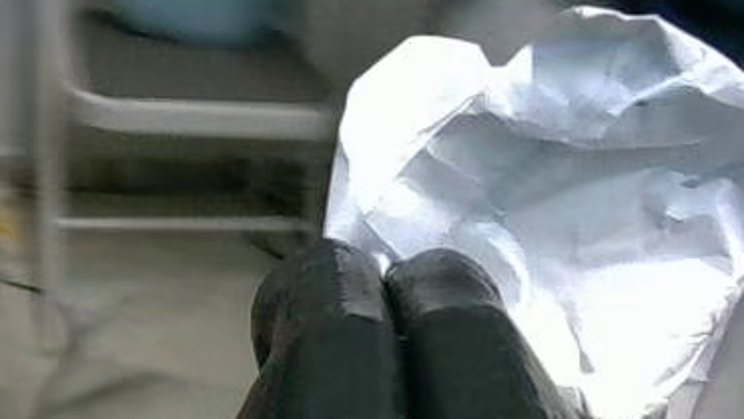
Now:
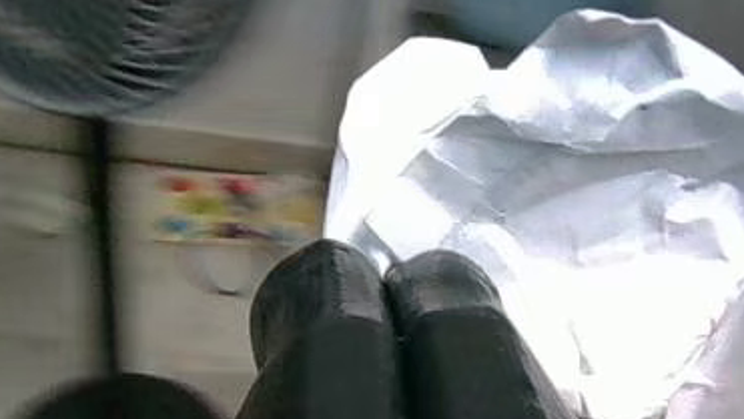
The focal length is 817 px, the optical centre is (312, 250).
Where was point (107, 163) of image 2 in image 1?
out of view
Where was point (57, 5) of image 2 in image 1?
out of view
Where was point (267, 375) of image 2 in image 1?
on the gripper
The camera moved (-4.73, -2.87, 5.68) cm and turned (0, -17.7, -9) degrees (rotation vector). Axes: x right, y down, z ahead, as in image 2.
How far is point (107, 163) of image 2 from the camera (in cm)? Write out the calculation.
Match in image 1: out of view, so can't triangulate
Depth: about 70.2 cm
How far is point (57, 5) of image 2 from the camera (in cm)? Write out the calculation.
Match in image 1: out of view, so can't triangulate
Depth: about 49.7 cm
